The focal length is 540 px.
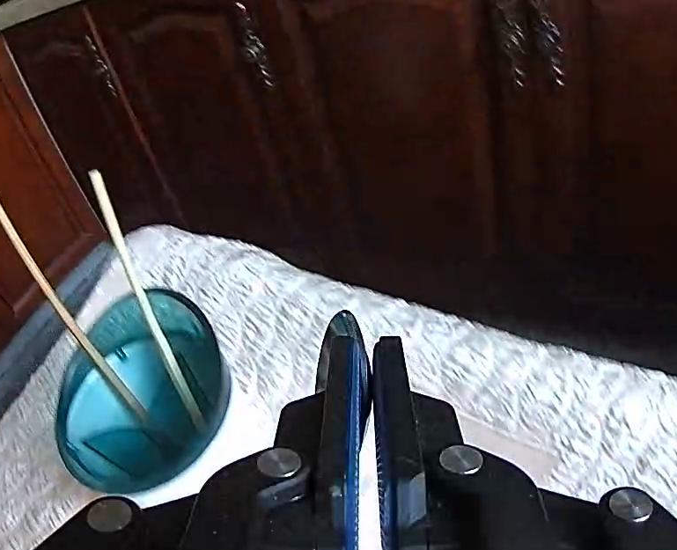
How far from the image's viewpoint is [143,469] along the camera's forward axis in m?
0.302

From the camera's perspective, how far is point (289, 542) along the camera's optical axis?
2.83 inches

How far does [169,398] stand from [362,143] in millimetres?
599

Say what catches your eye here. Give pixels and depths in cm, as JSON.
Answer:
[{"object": "cup", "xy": [145, 389], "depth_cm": 34.0}]

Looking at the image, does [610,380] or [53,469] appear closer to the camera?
[610,380]

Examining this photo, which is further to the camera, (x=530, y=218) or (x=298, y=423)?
(x=530, y=218)

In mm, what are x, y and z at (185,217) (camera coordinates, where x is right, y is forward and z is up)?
(-358, 1230, 129)

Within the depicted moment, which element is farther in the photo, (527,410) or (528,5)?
(528,5)

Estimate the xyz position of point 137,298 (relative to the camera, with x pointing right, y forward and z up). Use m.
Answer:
(-0.123, 0.318, -0.016)

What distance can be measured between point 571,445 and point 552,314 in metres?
0.684

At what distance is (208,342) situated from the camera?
1.002ft

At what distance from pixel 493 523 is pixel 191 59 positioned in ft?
3.047

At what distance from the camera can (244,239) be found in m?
1.188

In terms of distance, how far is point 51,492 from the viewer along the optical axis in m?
0.385

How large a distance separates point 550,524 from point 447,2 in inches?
26.21

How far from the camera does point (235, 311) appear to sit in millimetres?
434

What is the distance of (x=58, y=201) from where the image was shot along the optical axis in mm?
1328

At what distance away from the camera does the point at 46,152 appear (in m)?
1.253
